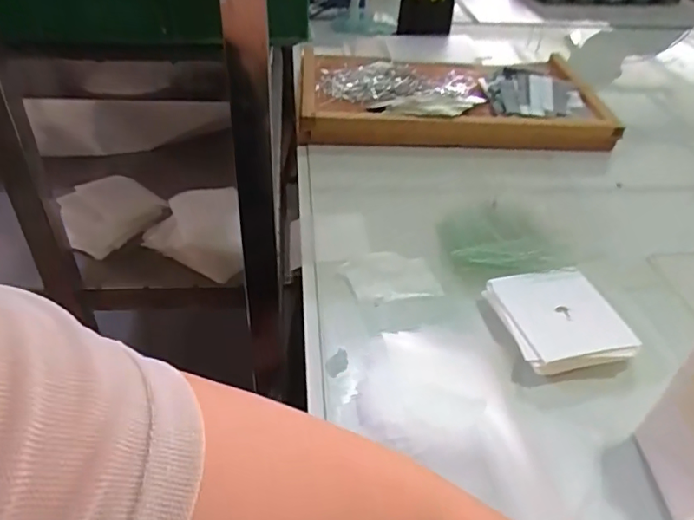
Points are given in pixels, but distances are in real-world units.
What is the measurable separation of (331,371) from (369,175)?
1.258ft

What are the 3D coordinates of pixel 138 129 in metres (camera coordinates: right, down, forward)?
(-0.325, -0.203, 0.851)

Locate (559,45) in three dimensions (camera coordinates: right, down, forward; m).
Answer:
(0.782, -0.788, 2.006)

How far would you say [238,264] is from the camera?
0.675m

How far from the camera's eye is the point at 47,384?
159mm

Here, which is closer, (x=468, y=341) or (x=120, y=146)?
(x=468, y=341)

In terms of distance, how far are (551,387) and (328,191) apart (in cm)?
43.2

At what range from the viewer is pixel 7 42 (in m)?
0.500

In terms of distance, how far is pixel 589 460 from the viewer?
1.365 ft

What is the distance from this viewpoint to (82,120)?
817 millimetres

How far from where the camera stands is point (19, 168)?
548mm

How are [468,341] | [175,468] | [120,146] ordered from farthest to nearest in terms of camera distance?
[120,146], [468,341], [175,468]

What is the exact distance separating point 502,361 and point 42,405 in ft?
1.305

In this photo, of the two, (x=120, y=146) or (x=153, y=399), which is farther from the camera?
(x=120, y=146)

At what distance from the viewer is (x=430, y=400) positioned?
41.9cm

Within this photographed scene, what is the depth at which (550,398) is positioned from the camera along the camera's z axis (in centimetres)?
46.4

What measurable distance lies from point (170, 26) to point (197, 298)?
0.309 metres

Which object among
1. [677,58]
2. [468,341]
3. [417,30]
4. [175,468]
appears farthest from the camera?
[677,58]

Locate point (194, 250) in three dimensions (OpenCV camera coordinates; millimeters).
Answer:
(-186, -12, 669)

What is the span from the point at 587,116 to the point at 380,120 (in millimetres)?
301

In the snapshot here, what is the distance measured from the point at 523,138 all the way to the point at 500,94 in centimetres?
7.9

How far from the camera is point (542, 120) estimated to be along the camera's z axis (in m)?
0.798

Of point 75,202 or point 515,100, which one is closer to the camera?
point 75,202
